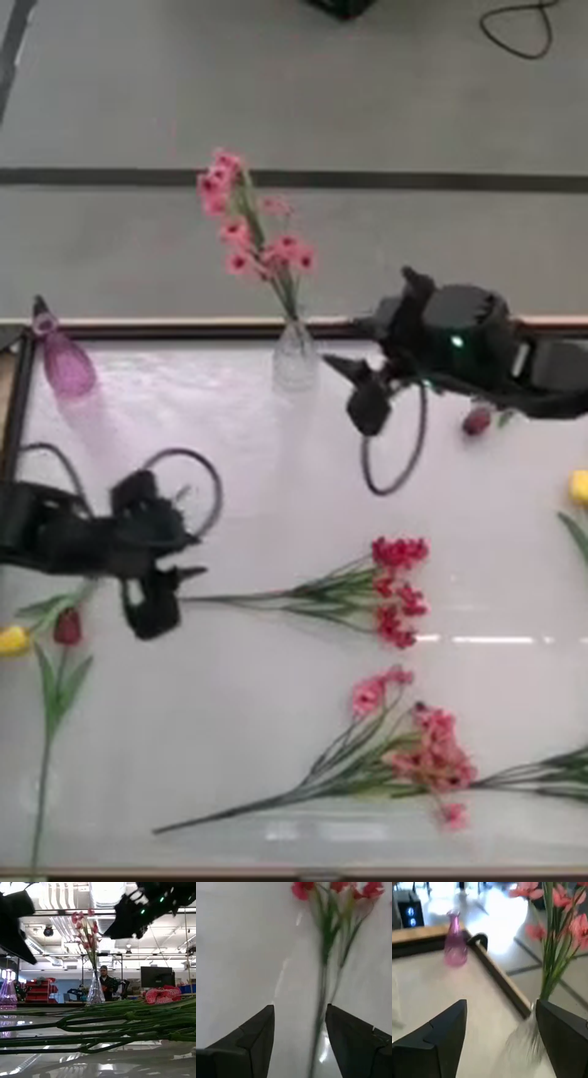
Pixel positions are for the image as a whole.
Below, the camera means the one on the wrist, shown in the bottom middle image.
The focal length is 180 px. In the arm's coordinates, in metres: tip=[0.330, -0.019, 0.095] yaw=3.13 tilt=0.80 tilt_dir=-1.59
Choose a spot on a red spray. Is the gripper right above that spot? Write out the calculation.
Red spray: at (329, 924)
Going straight down, the gripper lands at: (294, 1037)
Gap right in the image ≈ 0.057 m
Gap up in the image ≈ 0.164 m
Image right, in the arm's axes = (cos(yaw), sin(yaw)) = (cos(3.13), sin(3.13)) = (-1.000, 0.012)
Image up, in the arm's axes = (-sin(yaw), cos(yaw)) = (-0.012, -1.000)
Move = gap right × image right + gap up × image up = 0.057 × (-1.000, 0.012) + 0.164 × (-0.012, -1.000) = (-0.059, -0.163) m
Goal = tip + move = (0.330, -0.019) + (-0.059, -0.163) = (0.271, -0.182) m
Distance to move = √((-0.059)² + (-0.163)²) = 0.173 m
Lined up (within 0.02 m)? 0.173 ≥ 0.02, so no
